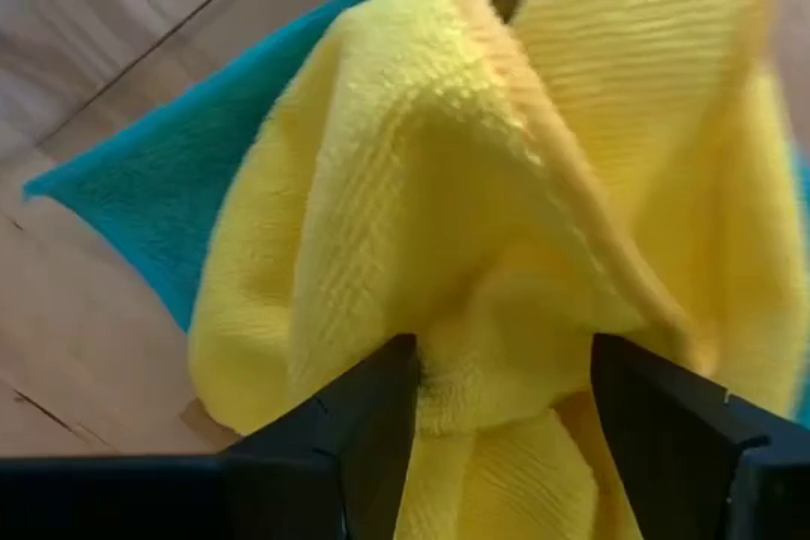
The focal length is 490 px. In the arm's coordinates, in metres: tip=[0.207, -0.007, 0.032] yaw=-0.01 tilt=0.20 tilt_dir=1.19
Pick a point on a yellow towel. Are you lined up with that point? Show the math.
Yellow towel: pixel (486, 257)
Spot straight below the gripper: (511, 357)
Gap right in the image ~ -0.005 m
Gap up in the image ~ 0.023 m
Image right, in the arm's axes = (cos(yaw), sin(yaw)) = (cos(-0.01), sin(-0.01)) = (1.000, -0.010)
Image up, in the arm's axes = (-sin(yaw), cos(yaw)) = (0.010, 1.000)
Move = gap right * image right + gap up * image up = -0.005 * (1.000, -0.010) + 0.023 * (0.010, 1.000) = (-0.005, 0.023) m
Goal = tip + move = (0.207, -0.007) + (-0.005, 0.023) = (0.202, 0.016) m
Distance to move = sqrt((-0.005)**2 + 0.023**2) = 0.024 m
Lined up (within 0.02 m)? 0.024 >= 0.02, so no
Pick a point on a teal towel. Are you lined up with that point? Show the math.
Teal towel: pixel (141, 195)
Spot straight below the gripper: (511, 357)
Gap right in the image ~ -0.095 m
Gap up in the image ~ 0.035 m
Image right, in the arm's axes = (cos(yaw), sin(yaw)) = (cos(-0.01), sin(-0.01)) = (1.000, -0.010)
Image up, in the arm's axes = (-sin(yaw), cos(yaw)) = (0.010, 1.000)
Move = gap right * image right + gap up * image up = -0.095 * (1.000, -0.010) + 0.035 * (0.010, 1.000) = (-0.095, 0.036) m
Goal = tip + move = (0.207, -0.007) + (-0.095, 0.036) = (0.112, 0.029) m
Distance to move = sqrt((-0.095)**2 + 0.036**2) = 0.102 m
Lined up (within 0.02 m)? 0.102 >= 0.02, so no
